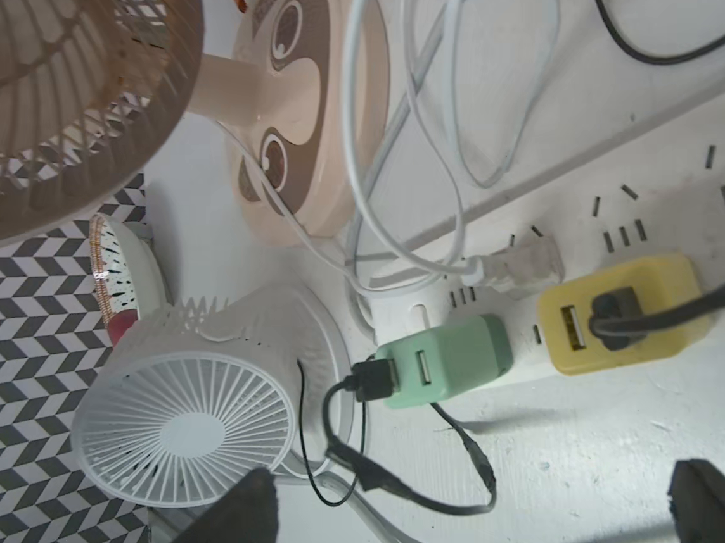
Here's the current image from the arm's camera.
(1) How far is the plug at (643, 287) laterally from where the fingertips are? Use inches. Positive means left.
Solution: -2.6
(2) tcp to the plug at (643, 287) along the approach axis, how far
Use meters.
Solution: 0.052
